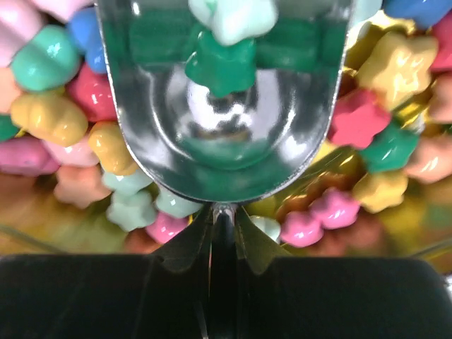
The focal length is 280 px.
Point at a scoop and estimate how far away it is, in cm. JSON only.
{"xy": [236, 147], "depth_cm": 11.7}
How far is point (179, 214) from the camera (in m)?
0.129
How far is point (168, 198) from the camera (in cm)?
12.6
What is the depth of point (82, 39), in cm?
8.9
